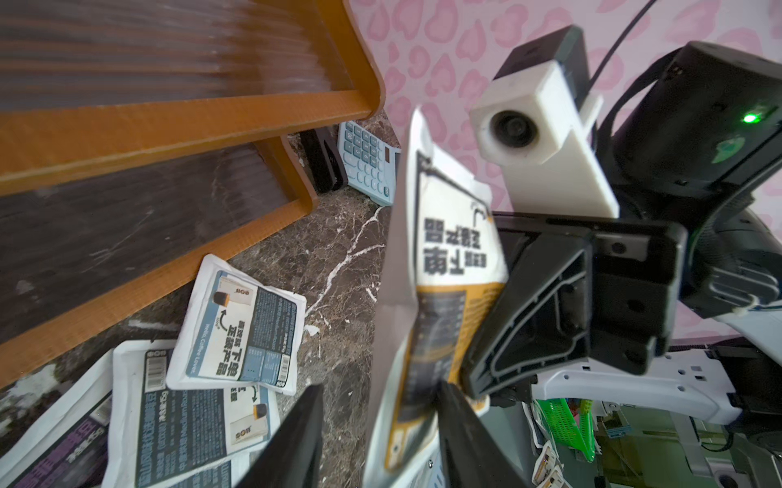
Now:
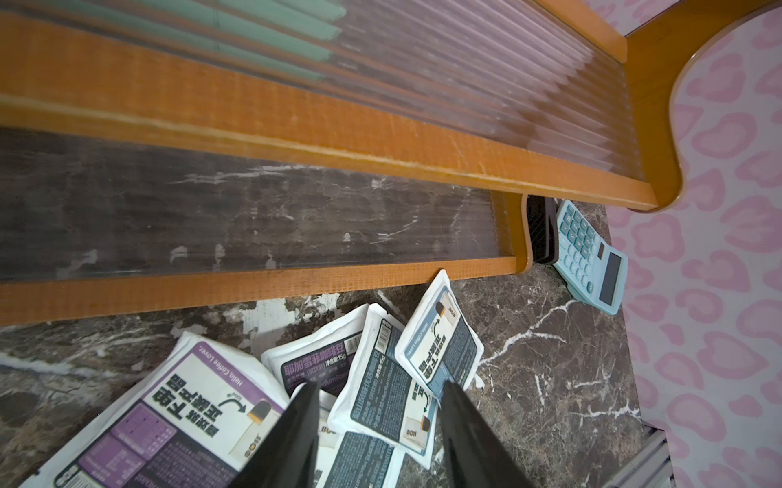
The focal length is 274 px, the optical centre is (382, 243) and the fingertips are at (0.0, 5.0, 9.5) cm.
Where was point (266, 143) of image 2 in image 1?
out of view
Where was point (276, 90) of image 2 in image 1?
out of view
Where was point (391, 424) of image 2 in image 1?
[208, 447]
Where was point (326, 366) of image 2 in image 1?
[71, 462]
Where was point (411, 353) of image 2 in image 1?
[198, 367]
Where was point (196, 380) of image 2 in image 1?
out of view
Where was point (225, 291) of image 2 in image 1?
out of view
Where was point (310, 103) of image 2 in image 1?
out of view
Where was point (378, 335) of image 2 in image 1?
[145, 375]
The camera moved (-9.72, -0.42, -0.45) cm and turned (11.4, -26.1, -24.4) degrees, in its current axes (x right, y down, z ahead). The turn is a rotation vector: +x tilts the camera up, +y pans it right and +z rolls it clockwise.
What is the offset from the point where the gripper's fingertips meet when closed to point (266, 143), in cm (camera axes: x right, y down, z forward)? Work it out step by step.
Match in image 1: out of view, so can't triangulate
Estimated depth: about 7.6 cm
Right of the camera: about -3.2 cm
Down from the camera: about -2.6 cm
From the fingertips = (right, down, depth) - fingertips = (-3.2, -2.6, 7.6) - (0.0, 5.0, 9.5) = (-3.2, -7.6, -1.9) cm
Is that point where the fingertips would close? no
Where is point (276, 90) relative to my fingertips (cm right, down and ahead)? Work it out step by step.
Match in image 1: out of view, so can't triangulate
Estimated depth: about 8.0 cm
Right of the camera: about -3.1 cm
Down from the camera: about -4.2 cm
From the fingertips = (right, down, depth) - fingertips = (-3.1, -4.2, 8.0) - (0.0, 5.0, 9.5) = (-3.1, -9.2, -1.5) cm
Is that point where the fingertips would close? no
